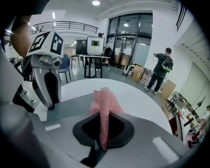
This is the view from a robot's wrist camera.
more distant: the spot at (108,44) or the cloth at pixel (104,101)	spot at (108,44)
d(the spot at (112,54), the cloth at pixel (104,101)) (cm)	461
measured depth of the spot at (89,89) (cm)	20
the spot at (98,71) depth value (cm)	249
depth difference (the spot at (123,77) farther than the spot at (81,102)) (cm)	228
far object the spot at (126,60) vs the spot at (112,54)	spot at (112,54)
